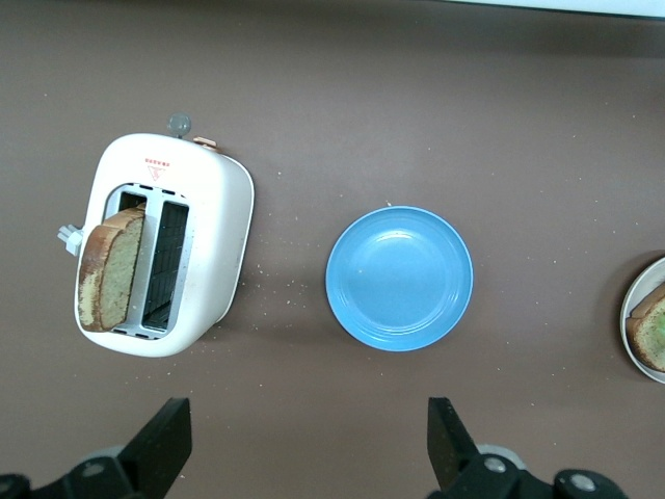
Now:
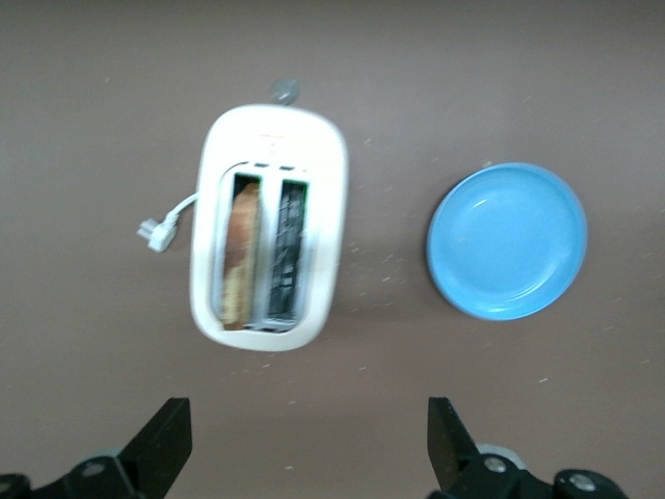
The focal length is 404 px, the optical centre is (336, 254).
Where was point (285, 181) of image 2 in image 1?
[167, 203]
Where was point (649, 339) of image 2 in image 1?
[535, 382]
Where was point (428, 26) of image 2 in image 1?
[342, 77]
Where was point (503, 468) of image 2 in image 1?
on the gripper
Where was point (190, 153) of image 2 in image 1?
hidden
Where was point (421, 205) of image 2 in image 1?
[325, 236]
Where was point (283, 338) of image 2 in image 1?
[153, 344]
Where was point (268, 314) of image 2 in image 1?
[143, 321]
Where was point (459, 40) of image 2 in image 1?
[369, 91]
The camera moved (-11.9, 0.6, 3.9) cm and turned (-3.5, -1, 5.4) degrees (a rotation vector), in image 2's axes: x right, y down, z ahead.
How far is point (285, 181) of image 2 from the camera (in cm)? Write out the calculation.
Same point in image 1: (167, 203)
Lens distortion: small
Corrected for the turn = (167, 203) rotated by (3.5, 1, -5.4) degrees = (169, 194)
Shift in x = 169 - 285 = -116 px
Pixels from centre = 169 - 336 = -167 px
Depth = (focal length * move right - pixels from centre * move ahead) / shift = (404 * (-11.9) - (-167) * 3.9) / (-116) = (-4807.6 - (-651.3)) / (-116) = -4156.3 / (-116) = 35.8 cm
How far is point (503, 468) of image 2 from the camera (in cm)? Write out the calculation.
Same point in image 1: it moves with the camera, so can't triangulate
Depth by eye ~ 10.1 cm
